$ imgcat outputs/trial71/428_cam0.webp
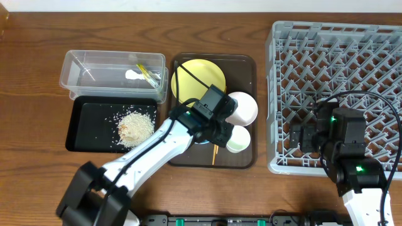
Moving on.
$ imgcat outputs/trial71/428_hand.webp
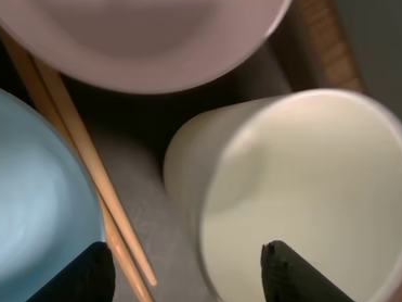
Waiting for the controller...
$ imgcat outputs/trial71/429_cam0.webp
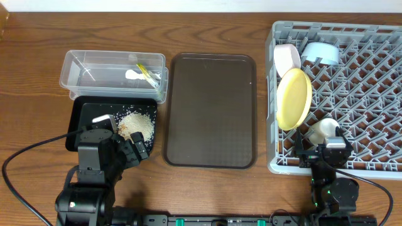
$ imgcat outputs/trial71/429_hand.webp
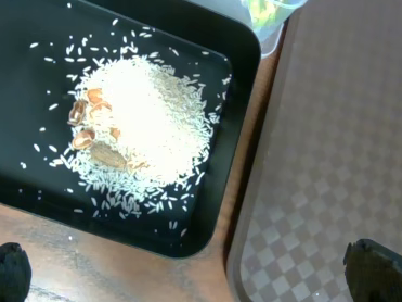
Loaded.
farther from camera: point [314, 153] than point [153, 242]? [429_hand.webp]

Yes.

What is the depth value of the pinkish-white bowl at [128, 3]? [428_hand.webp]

It's about 0.156 meters away.

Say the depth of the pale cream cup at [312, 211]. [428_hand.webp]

Somewhere near 0.150 meters.

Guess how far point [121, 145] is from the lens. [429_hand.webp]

Roughly 0.270 meters.

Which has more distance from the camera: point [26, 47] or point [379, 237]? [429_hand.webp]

It's point [379, 237].

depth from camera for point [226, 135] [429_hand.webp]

It's about 0.284 meters away.

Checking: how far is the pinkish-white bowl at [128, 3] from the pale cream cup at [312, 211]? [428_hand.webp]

I get 0.122 meters.

